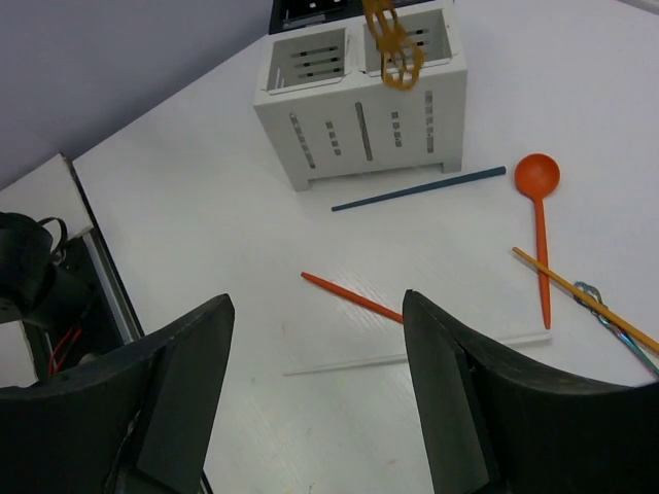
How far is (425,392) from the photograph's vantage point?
0.117 m

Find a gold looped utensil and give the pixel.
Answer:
(390, 51)

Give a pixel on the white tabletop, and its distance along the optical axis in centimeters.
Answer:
(206, 206), 49.5 centimeters

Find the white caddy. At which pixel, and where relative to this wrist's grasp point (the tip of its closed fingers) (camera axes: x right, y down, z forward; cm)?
(360, 113), offset (3.2, -14.3, 22.0)

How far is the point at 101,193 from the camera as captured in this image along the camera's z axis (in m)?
0.553

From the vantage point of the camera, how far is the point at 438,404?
10.3 cm

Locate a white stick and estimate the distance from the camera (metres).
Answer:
(383,361), 0.356 metres

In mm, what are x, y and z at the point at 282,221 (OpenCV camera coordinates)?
(-55, -32, 456)

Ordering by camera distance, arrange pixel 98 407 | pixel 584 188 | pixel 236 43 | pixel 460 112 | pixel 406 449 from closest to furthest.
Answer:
pixel 98 407 → pixel 406 449 → pixel 460 112 → pixel 584 188 → pixel 236 43

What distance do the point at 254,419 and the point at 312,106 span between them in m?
0.282

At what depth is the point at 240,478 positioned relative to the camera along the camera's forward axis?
1.105 feet

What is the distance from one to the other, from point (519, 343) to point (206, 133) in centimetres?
46.7

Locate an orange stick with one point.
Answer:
(350, 295)

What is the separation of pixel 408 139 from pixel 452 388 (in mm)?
339

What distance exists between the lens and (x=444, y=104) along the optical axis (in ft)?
1.175

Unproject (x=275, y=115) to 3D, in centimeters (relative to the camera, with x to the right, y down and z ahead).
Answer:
(-5.1, -12.3, 37.2)

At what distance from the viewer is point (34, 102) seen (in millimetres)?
557

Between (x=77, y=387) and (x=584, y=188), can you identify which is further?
(x=584, y=188)

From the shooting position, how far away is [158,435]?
85mm

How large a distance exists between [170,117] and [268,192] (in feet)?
0.788

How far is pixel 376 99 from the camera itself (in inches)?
14.00

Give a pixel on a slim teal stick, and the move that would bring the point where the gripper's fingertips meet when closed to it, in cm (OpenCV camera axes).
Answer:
(417, 189), offset (9.6, -8.3, 28.3)

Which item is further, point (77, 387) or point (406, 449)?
point (406, 449)
